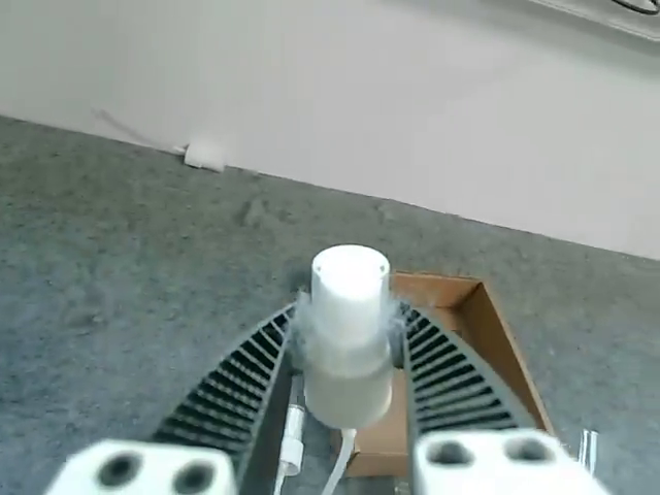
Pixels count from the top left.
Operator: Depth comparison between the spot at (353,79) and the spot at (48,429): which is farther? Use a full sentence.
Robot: Between the spot at (353,79) and the spot at (48,429), the greater distance from the camera belongs to the spot at (353,79).
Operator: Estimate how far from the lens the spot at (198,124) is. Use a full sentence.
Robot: Relative to the camera, the spot at (198,124) sits at a depth of 478 mm.
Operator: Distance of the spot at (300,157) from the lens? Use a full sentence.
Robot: Relative to the camera, the spot at (300,157) sits at a depth of 505 mm.
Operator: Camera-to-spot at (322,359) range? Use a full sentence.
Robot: From the viewpoint of this photo, the spot at (322,359) is 120 mm away.
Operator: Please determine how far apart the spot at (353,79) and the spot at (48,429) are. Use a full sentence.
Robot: The straight-line distance between the spot at (353,79) and the spot at (48,429) is 375 mm.
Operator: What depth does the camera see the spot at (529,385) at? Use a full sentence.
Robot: From the lens, the spot at (529,385) is about 350 mm away.
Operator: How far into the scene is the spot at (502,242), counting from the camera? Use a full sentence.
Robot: The estimated depth of the spot at (502,242) from the camera is 541 mm.
